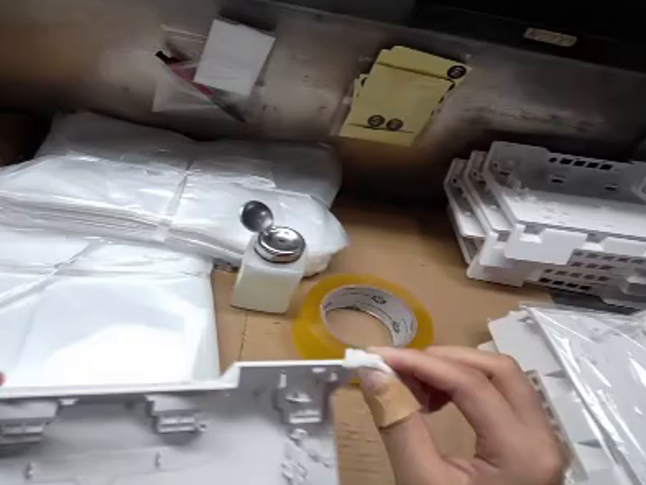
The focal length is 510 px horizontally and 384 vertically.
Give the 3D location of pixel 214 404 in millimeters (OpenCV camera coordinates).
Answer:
(-54, 105, 263)

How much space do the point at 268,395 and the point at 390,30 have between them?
0.443 metres

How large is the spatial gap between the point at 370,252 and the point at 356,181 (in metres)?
0.128

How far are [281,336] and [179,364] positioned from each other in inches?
4.05

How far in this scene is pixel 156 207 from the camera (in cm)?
46.0

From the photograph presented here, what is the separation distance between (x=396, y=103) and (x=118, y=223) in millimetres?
334

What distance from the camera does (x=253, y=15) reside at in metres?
0.471

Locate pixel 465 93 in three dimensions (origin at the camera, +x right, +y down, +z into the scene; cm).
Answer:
(15.3, -21.4, 54.6)

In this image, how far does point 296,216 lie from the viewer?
1.680ft

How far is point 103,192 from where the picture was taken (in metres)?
0.445

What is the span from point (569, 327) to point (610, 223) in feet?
0.520

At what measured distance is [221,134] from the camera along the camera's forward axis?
2.018 feet

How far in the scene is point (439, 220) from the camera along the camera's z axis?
641 millimetres

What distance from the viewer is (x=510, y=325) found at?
483 mm

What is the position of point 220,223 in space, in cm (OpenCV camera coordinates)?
(-9.4, -2.4, 46.4)

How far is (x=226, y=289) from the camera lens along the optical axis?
476mm

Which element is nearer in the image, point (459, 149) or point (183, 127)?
point (183, 127)

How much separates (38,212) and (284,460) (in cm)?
33.8

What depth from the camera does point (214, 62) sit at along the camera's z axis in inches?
18.94
